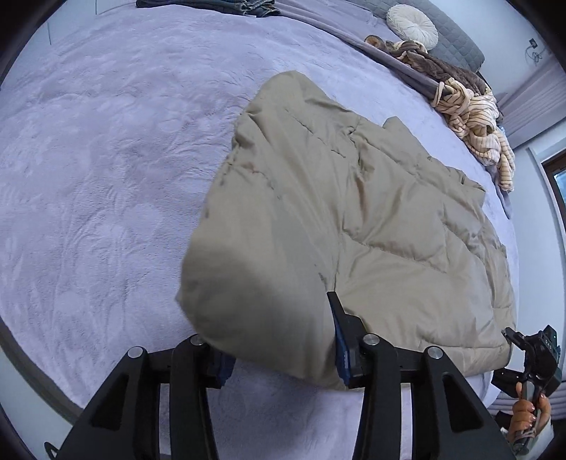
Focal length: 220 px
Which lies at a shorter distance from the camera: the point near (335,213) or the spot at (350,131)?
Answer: the point near (335,213)
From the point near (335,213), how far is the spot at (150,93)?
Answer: 10.4 inches
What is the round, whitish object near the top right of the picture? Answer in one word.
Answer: Cushion
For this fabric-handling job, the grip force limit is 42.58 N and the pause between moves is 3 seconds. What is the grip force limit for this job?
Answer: The grip force limit is 42.58 N.
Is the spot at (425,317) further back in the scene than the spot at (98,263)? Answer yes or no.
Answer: yes
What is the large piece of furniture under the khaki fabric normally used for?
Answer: It is normally used for sleeping or resting on.
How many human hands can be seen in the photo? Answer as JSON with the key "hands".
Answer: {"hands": 1}
